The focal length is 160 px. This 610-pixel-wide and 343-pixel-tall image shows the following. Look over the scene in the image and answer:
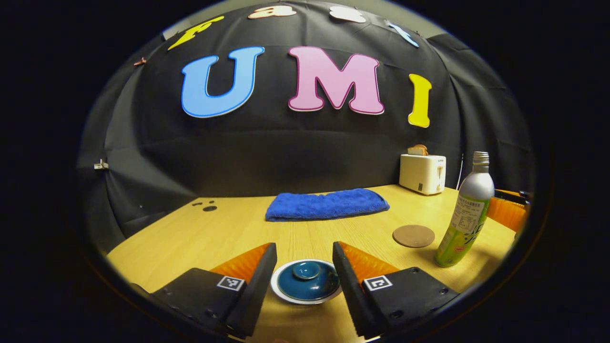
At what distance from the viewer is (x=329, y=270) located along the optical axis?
12.1 centimetres

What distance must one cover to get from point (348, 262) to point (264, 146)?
0.471m

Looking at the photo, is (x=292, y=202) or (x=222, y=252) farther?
(x=292, y=202)

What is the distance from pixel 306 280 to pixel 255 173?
1.546 ft

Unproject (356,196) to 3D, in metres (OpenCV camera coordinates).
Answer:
(0.164, 0.070, 0.459)

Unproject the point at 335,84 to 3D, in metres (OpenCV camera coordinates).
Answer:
(0.107, -0.361, 0.428)

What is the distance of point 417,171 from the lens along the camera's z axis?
48.1 centimetres

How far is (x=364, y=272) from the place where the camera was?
80mm

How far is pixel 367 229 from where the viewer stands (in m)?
0.293

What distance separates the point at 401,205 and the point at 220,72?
2.590ft

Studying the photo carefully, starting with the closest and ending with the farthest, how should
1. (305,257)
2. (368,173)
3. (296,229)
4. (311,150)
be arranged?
1. (305,257)
2. (296,229)
3. (311,150)
4. (368,173)

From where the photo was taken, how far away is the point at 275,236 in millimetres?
300

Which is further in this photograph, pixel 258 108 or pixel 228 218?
pixel 258 108

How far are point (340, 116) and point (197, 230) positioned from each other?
58.8 cm

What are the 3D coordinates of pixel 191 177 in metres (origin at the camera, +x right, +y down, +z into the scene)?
(-0.451, 0.006, 0.494)

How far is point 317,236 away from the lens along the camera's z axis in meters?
0.293

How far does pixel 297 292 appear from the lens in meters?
0.096

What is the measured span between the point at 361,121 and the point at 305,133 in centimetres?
21.8

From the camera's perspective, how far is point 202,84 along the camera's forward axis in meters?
0.356

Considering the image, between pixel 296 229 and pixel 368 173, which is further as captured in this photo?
pixel 368 173

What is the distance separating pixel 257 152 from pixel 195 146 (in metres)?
0.244

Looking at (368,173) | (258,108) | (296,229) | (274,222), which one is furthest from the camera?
(368,173)

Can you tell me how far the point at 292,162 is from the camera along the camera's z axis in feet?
1.735
